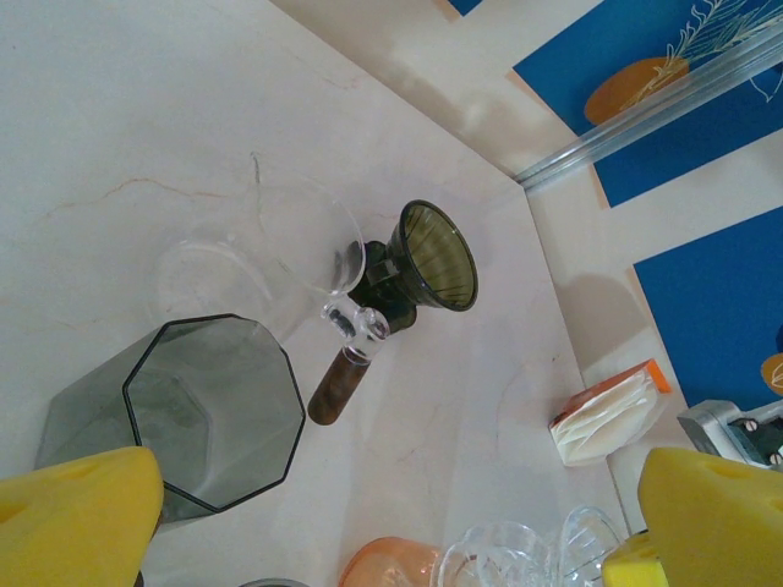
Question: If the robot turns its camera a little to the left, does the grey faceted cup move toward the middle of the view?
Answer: Yes

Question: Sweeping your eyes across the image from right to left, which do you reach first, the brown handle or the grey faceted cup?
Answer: The brown handle

